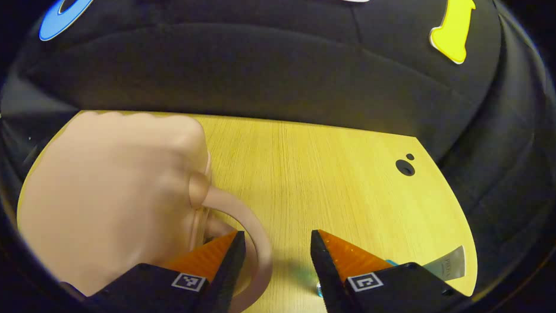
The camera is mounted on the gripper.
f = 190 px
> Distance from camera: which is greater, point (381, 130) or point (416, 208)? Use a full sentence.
Seen from the camera, of point (381, 130) and point (416, 208) the further one is point (381, 130).
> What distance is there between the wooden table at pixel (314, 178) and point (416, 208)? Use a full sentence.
The Euclidean distance from the wooden table at pixel (314, 178) to point (416, 208) measures 8.9 inches.
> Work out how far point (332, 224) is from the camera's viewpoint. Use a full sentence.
Measured from the camera, point (332, 224) is 10.4 inches away.
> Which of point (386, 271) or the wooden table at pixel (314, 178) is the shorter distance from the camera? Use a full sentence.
Of the two, point (386, 271) and the wooden table at pixel (314, 178), the one nearest the camera is point (386, 271).
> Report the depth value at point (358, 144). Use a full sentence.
The range from the camera to point (358, 144) is 15.9 inches.
